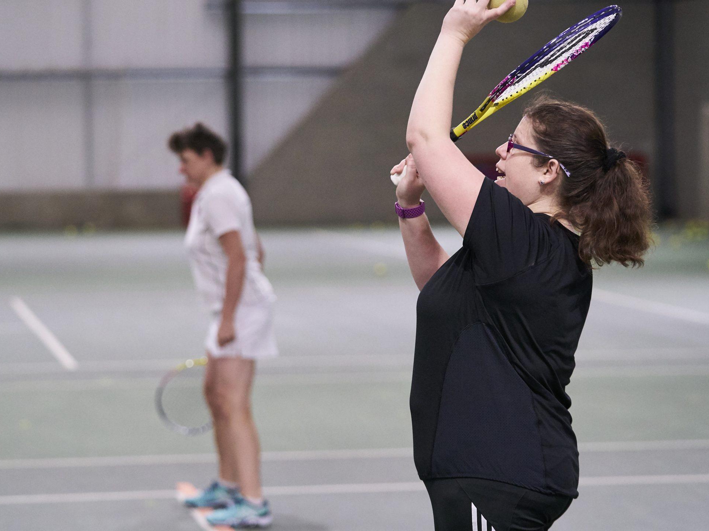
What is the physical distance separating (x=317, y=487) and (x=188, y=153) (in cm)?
194

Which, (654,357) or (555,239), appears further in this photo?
(654,357)

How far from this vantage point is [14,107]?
57.6m

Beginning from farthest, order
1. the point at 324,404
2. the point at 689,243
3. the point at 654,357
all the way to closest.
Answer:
the point at 689,243 > the point at 654,357 > the point at 324,404

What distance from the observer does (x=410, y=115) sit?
3.91 m

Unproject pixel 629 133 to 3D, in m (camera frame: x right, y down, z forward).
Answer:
(7.78, -3.73, 60.17)

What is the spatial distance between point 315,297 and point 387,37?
33.2 m

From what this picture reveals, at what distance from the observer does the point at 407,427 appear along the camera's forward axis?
42.8 feet

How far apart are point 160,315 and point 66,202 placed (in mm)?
35429

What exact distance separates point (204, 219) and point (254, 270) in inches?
16.6

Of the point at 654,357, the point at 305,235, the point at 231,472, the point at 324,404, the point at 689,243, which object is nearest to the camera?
the point at 231,472

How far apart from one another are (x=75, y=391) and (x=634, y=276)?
16320 millimetres

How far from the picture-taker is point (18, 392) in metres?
15.4

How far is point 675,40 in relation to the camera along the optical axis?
58872mm

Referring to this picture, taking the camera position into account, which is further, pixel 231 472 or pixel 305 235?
pixel 305 235

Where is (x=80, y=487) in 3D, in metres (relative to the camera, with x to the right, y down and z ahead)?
(-1.37, 1.11, 10.62)

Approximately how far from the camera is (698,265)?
33.3 m

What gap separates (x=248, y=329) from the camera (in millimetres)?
9582

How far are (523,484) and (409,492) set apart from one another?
6256 mm

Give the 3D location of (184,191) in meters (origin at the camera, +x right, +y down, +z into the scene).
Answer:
(-4.44, -1.93, 55.62)

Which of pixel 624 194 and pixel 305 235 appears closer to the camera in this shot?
pixel 624 194

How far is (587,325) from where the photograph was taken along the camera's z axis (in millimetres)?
21196

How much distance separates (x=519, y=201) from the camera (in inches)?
156
